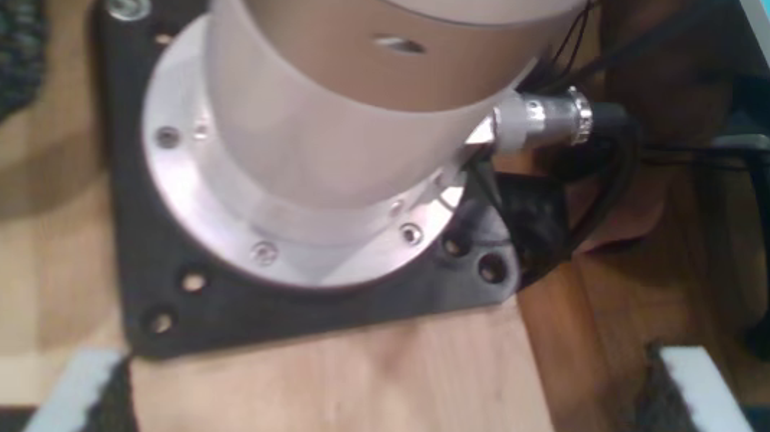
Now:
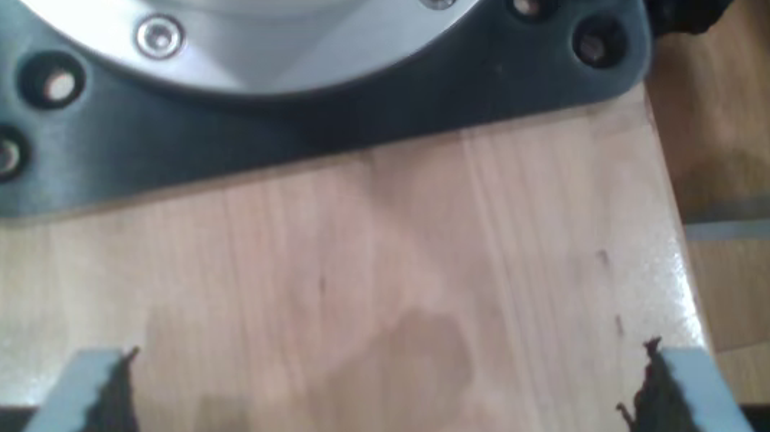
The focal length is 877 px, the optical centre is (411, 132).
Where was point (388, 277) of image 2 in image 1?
[376, 405]
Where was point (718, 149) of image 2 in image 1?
hidden
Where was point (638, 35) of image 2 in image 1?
[512, 266]
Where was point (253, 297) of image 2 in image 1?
[297, 414]
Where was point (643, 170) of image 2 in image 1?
[518, 346]
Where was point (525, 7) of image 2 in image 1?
[452, 249]
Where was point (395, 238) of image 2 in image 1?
[380, 381]
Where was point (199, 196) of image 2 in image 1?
[267, 351]
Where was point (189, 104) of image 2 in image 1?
[278, 291]
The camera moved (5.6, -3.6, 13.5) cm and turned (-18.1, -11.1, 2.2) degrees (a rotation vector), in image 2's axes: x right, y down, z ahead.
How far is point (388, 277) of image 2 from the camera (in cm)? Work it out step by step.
Same point in image 1: (376, 405)
Lens distortion: small
With the camera's turn undone = (376, 405) rotated by (18.1, 11.1, -2.2) degrees = (551, 118)
Shift in x = 551 − 388 = 163 px
Pixels from centre = 551 − 411 = 140 px
Depth = (focal length × move right − pixels from centre × move ahead) ÷ shift = (877 × 5.6 − 140 × 13.5) ÷ 163 = (4911.2 − 1890) ÷ 163 = 3021.2 ÷ 163 = 18.5 cm
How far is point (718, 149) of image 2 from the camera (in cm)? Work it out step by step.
Same point in image 1: hidden, so can't triangulate
Depth ≈ 100.8 cm
